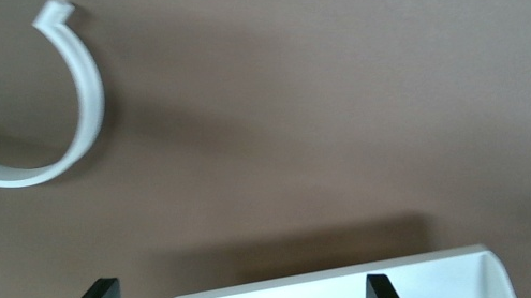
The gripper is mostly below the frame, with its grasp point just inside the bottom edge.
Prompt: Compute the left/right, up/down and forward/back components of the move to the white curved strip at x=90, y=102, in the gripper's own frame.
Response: Left 5.5 inches / up 2.7 inches / forward 7.4 inches

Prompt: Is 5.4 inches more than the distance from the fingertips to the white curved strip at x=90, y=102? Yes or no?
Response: No

